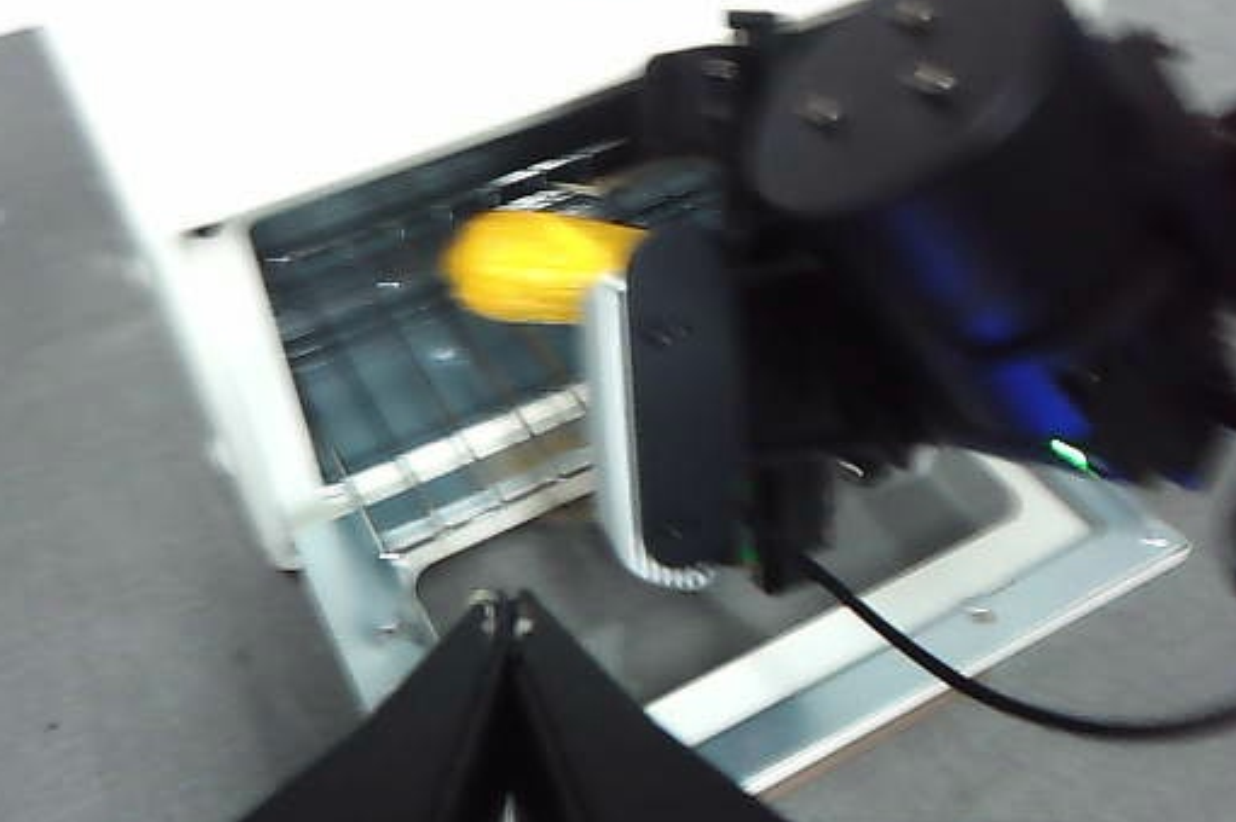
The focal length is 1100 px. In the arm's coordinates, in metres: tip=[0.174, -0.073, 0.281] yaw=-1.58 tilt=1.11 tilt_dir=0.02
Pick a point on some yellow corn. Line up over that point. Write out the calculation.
Yellow corn: pixel (540, 267)
Where the gripper would land: below the image
Gap right in the image ≈ 0.004 m
Gap up in the image ≈ 0.245 m
Image right, in the arm's axes = (cos(yaw), sin(yaw)) = (cos(-1.58), sin(-1.58)) = (-0.009, -1.000)
Image up, in the arm's axes = (-sin(yaw), cos(yaw)) = (1.000, -0.009)
Move = gap right * image right + gap up * image up = 0.004 * (-0.009, -1.000) + 0.245 * (1.000, -0.009) = (0.245, -0.006) m
New position = tip + move = (0.174, -0.073) + (0.245, -0.006) = (0.419, -0.079) m
Distance to move = sqrt(0.245^2 + (-0.006)^2) = 0.245 m
Lined up to begin with (within 0.02 m)? 0.245 >= 0.02, so no
